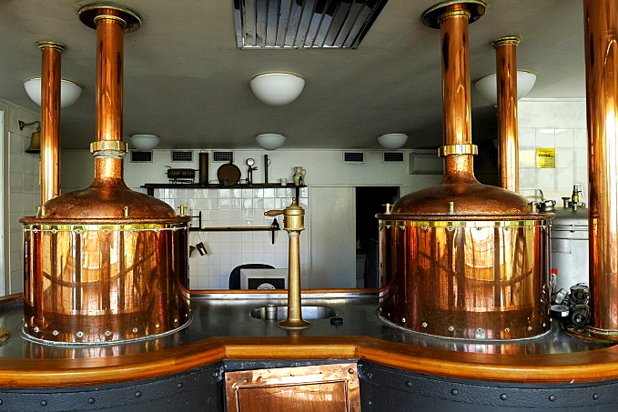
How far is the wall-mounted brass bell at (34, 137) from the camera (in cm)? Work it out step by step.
Edge pixels: (29, 122), (31, 154)
Actual span ~ 26.6 cm
Span in pixels = sqrt((31 - 29)**2 + (154 - 122)**2) = 32 px
Focal length ~ 460 px
Distance from the camera = focal length * actual span / span in pixels = 460 * 26.6 / 32 = 382.4 cm
